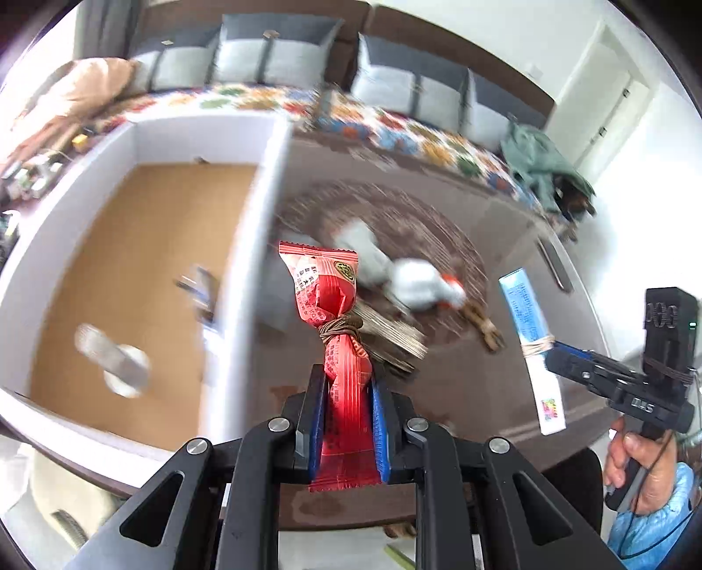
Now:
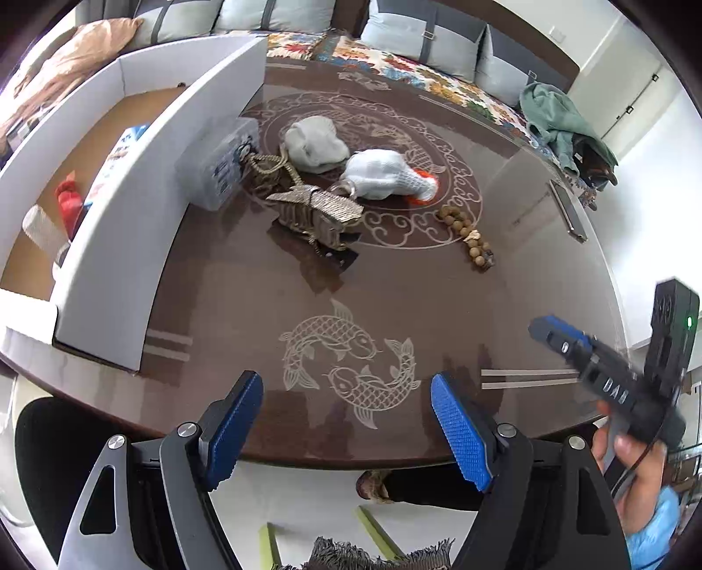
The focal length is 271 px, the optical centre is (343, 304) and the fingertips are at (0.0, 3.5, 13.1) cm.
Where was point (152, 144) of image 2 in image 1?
[246, 289]
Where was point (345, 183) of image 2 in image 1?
[398, 305]
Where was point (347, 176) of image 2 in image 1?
[397, 296]
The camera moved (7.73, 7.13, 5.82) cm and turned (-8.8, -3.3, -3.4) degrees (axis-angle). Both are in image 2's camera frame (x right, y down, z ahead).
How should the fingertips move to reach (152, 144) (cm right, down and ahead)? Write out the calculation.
Same point in image 1: (246, 289)
Lens distortion: too large to triangulate
Depth by eye ≈ 12.8 cm
Right of the camera ≈ -13.4 cm
Down from the camera ≈ -11.2 cm
Offset = (right, down, depth) − fingertips = (-13.4, -11.2, 12.8) − (0.0, 3.5, 13.1) = (-13.4, -14.7, -0.3) cm
Would the fingertips close on that exact spot? no
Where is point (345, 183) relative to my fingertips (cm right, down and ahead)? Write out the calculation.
Same point in image 1: (398, 305)
Lens distortion: too large to triangulate
Depth by eye ≈ 23.6 cm
Right of the camera ≈ 0.2 cm
Down from the camera ≈ -11.3 cm
Offset = (right, down, depth) − fingertips = (0.2, -11.3, 23.6) − (0.0, 3.5, 13.1) = (0.2, -14.8, 10.5) cm
Would the fingertips close on that exact spot? no
